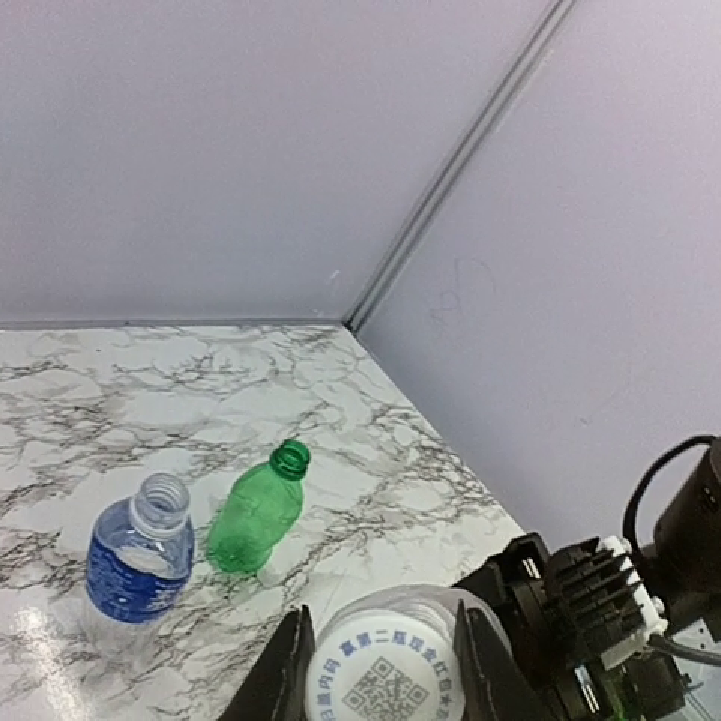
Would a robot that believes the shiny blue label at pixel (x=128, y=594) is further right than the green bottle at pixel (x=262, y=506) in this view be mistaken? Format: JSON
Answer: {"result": "yes"}
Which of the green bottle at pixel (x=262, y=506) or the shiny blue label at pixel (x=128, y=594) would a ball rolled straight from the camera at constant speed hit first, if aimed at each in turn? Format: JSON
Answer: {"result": "the shiny blue label"}
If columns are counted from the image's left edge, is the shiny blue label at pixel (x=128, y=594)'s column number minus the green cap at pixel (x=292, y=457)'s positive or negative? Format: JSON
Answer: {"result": "negative"}
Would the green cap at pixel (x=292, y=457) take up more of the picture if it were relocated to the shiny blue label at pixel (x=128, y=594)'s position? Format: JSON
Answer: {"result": "yes"}
